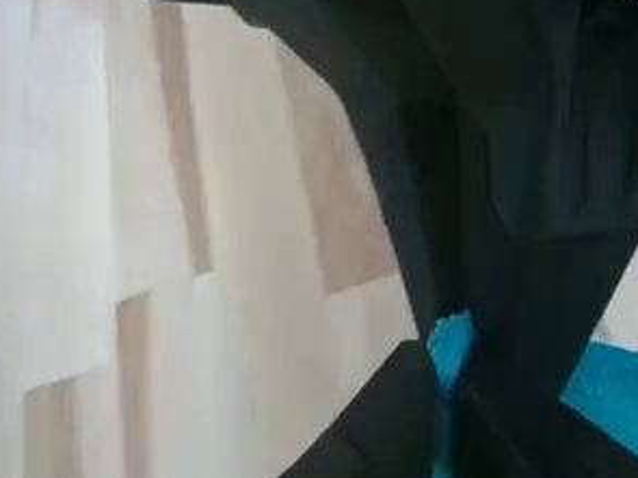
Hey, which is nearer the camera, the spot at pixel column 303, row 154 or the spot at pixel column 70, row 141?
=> The spot at pixel column 303, row 154
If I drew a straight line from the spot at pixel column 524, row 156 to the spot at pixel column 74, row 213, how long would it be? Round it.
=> 27 cm
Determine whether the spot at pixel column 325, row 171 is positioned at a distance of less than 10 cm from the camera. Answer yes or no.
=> No
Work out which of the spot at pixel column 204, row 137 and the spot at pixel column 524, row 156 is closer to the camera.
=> The spot at pixel column 524, row 156
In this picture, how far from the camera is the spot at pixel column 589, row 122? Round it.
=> 9 cm
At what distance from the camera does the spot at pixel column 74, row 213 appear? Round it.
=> 32 cm
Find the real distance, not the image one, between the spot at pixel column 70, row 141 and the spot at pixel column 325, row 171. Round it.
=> 13 cm
